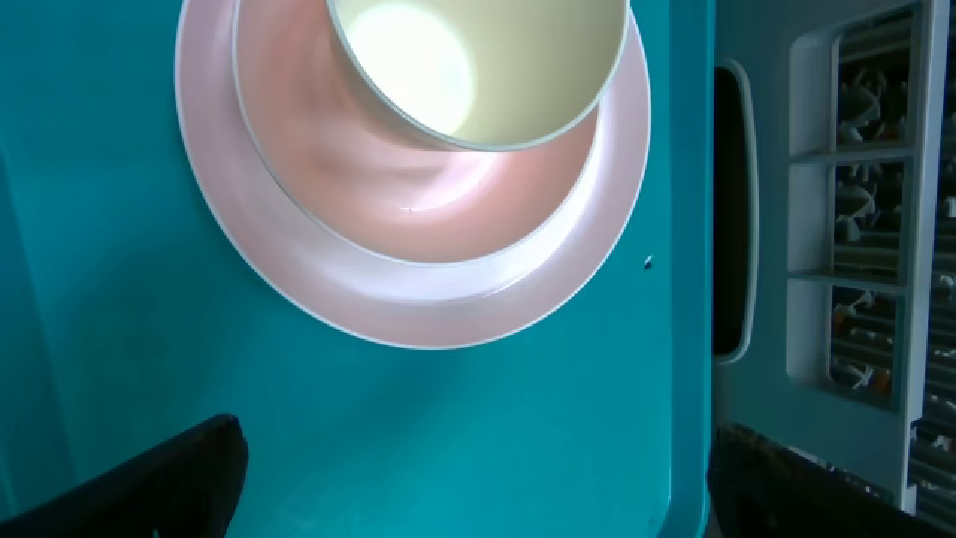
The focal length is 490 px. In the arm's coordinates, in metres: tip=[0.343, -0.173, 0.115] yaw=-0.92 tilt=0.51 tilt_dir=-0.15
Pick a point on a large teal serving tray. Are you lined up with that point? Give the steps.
Large teal serving tray: at (529, 435)
Where the gripper would land: (379, 329)
Error right in the image ≈ 0.078 m
Error up in the image ≈ -0.064 m
Image right, in the arm's axes = (cos(yaw), sin(yaw)) = (cos(-0.92), sin(-0.92)) = (0.606, -0.796)
Image up, in the arm's axes = (-sin(yaw), cos(yaw)) = (0.796, 0.606)
Move = error right × image right + error up × image up = 0.078 × (0.606, -0.796) + (-0.064) × (0.796, 0.606) = (-0.004, -0.101) m
New position = tip + move = (0.343, -0.173) + (-0.004, -0.101) = (0.339, -0.274) m
Distance to move = √((-0.004)² + (-0.101)²) = 0.101 m
Lined up (within 0.02 m)? 0.101 ≥ 0.02, so no
